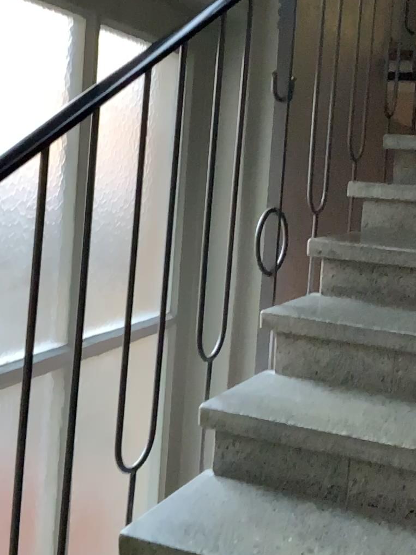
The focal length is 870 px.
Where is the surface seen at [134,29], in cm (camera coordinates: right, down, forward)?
(-20, -67, 232)

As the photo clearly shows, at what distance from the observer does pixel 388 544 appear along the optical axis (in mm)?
1653

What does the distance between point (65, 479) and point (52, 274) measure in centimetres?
47

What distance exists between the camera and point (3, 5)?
1.83 m

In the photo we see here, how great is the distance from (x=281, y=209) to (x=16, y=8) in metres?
0.90

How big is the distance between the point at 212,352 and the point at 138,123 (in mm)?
604

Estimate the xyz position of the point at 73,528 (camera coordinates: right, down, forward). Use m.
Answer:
(-0.33, 0.62, 2.24)

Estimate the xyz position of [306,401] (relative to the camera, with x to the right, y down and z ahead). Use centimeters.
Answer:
(22, 28, 199)

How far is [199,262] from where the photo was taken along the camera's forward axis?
6.49 ft

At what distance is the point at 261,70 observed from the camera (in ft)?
8.97

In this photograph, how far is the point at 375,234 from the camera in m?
2.54

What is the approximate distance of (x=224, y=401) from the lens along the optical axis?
6.45ft

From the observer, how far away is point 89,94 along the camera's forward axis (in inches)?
56.1

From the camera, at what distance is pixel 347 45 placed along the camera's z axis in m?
2.73

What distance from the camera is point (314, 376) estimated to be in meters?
2.13
